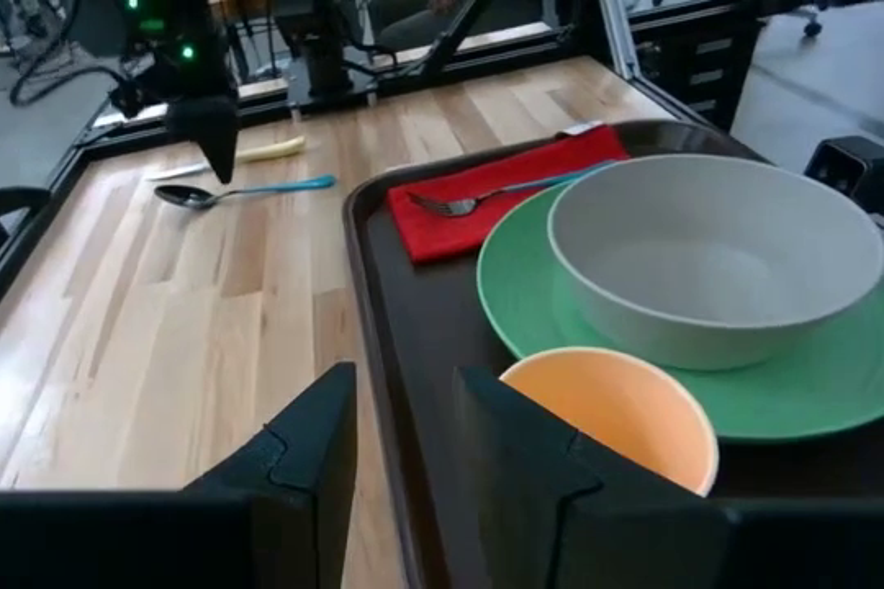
> How far back from the lens is the pale grey bowl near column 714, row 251? Use m.
0.375 meters
> Would the hand remain short of the napkin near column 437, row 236 following a 0.1 meters forward move along its axis?
Yes
> side-to-side offset of the pale grey bowl from fingertips
Use m.
Right: 0.239 meters
> Would the tool's pointing direction hit within 0.04 meters of the napkin?
No
